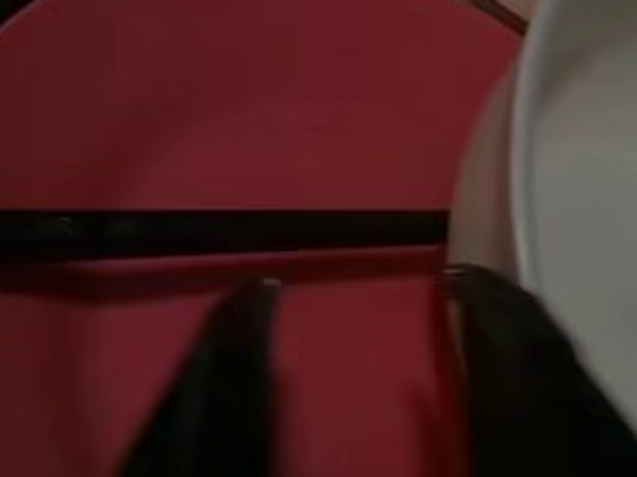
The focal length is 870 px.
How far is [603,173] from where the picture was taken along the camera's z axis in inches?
7.90

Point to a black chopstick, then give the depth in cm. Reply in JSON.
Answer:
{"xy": [150, 235], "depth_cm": 14.8}

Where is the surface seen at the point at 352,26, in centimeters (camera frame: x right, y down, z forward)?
(0.8, -5.2, 20.7)

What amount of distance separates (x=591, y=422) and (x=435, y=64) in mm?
147

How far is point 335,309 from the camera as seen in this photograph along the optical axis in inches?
6.98

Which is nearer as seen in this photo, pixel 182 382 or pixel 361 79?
pixel 182 382

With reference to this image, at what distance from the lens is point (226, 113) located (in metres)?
0.19

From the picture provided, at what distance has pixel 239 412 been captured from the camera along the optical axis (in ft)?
0.26

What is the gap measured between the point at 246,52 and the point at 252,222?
1.99 inches

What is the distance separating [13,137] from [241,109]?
0.190 ft

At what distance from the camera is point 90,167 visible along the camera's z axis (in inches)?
6.29

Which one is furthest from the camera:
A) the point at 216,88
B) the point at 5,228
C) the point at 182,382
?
the point at 216,88

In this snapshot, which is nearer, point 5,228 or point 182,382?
point 182,382

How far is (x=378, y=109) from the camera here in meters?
0.21

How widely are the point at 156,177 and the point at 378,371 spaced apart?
5.9 centimetres

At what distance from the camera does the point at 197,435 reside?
76mm

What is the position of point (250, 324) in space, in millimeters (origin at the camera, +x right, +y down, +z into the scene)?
(-7, 9, 92)

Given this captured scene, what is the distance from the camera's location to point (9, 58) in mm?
149

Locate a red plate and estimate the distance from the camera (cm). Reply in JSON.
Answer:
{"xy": [150, 99], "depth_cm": 17.4}
